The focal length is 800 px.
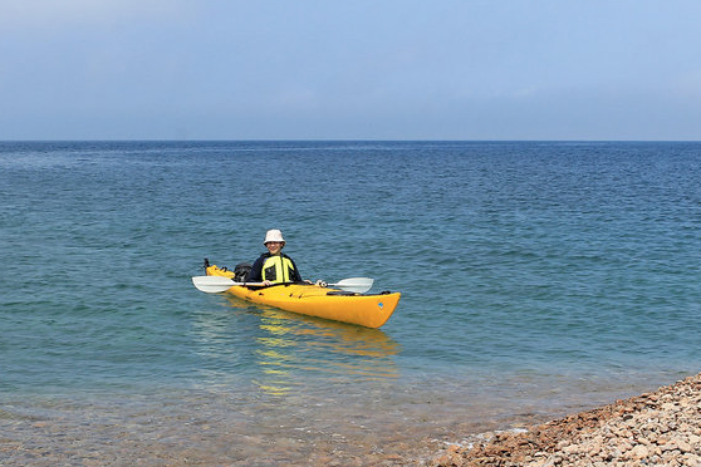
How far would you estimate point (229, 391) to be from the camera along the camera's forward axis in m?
11.9

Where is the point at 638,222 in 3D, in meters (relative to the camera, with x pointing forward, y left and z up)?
(34.49, -12.07, 0.45)

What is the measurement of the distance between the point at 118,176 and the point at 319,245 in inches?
1894

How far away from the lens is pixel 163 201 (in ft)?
148

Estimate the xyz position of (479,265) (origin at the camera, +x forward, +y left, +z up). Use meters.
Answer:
(23.61, -3.72, -0.93)

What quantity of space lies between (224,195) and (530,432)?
4231 centimetres

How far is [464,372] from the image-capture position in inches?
519

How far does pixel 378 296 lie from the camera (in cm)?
1577

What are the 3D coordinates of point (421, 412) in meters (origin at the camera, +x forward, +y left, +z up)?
(10.97, -0.95, -2.42)

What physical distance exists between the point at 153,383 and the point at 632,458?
7.19 m

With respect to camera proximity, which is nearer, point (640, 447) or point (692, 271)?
point (640, 447)

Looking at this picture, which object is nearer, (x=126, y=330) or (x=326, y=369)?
(x=326, y=369)

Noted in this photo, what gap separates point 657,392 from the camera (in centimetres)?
1101

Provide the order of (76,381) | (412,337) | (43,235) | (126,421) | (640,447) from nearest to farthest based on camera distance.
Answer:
(640,447), (126,421), (76,381), (412,337), (43,235)

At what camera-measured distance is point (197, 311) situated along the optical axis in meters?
17.9

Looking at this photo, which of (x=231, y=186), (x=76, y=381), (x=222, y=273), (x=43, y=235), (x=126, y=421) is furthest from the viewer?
(x=231, y=186)

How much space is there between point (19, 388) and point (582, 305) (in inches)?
483

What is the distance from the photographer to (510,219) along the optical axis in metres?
35.3

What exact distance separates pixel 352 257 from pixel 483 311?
7.81 metres

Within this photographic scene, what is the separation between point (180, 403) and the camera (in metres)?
11.2

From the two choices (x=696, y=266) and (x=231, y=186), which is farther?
(x=231, y=186)

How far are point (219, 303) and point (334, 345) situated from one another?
4.88 m

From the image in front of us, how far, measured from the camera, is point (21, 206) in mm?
40590
